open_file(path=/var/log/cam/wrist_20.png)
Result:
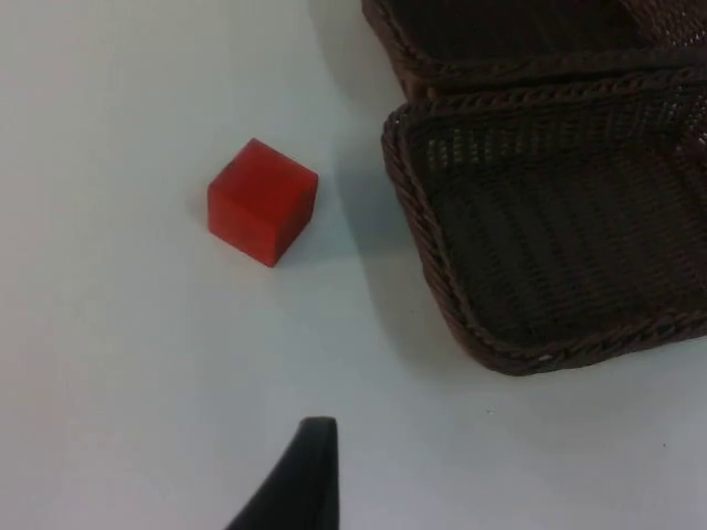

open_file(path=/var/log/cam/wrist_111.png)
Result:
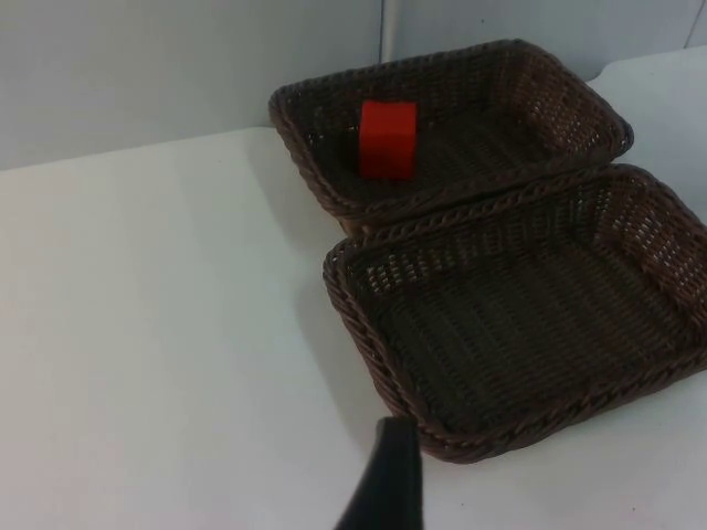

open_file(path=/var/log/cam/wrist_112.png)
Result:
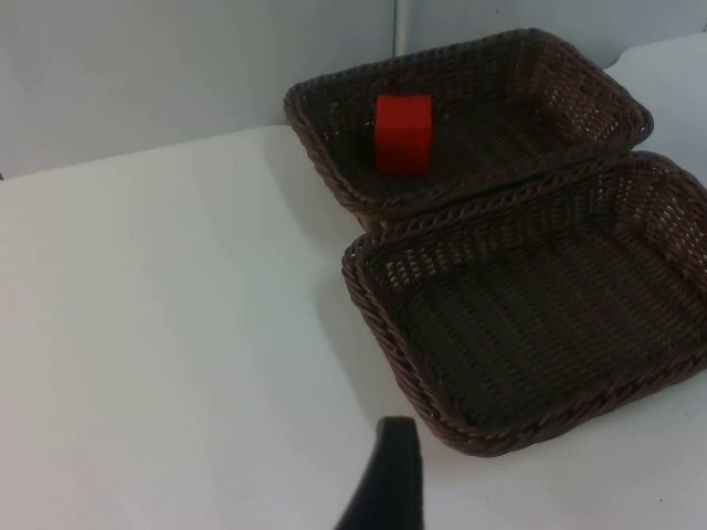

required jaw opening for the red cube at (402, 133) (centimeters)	5
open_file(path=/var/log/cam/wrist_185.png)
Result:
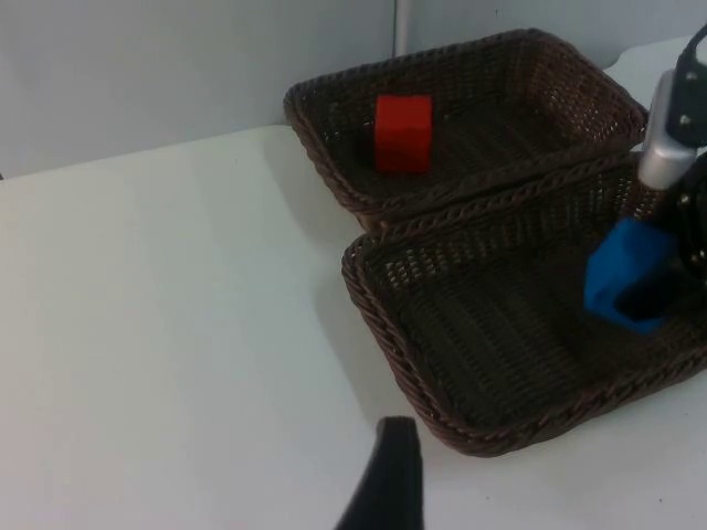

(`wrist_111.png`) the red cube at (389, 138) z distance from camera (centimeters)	59
